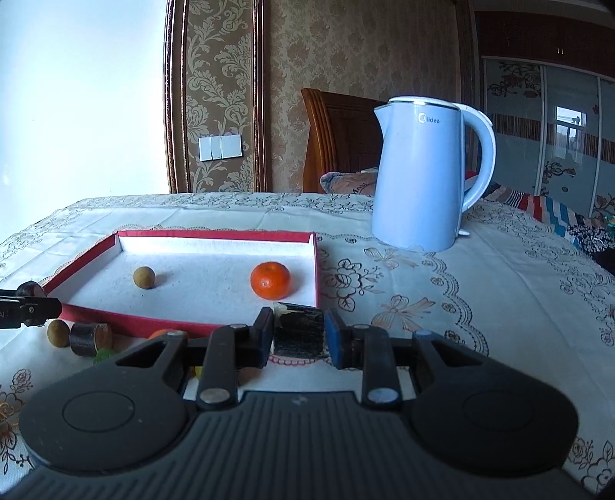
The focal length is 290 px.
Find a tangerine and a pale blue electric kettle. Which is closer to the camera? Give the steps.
Tangerine: at (270, 278), depth ~ 29.3 cm
Pale blue electric kettle: at (419, 200), depth ~ 39.9 cm
Comparison: 29.3 < 39.9
Answer: tangerine
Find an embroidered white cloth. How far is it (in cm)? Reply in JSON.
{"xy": [513, 292], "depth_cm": 29.4}
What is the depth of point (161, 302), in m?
0.29
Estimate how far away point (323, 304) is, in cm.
29.9
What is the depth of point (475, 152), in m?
2.69
